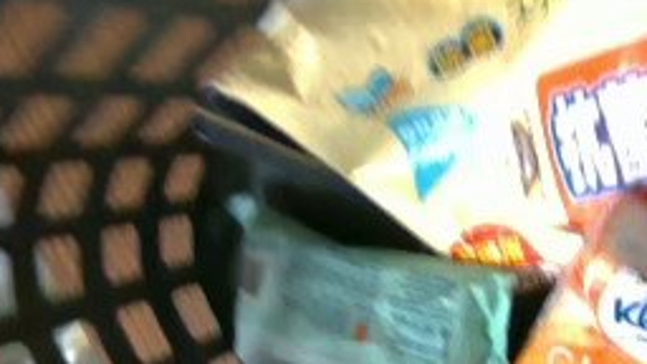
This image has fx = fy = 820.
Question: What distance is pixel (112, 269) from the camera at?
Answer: 0.292 meters.

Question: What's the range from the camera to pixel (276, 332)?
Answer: 0.270 meters.

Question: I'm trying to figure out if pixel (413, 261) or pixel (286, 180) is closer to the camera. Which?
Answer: Pixel (413, 261).

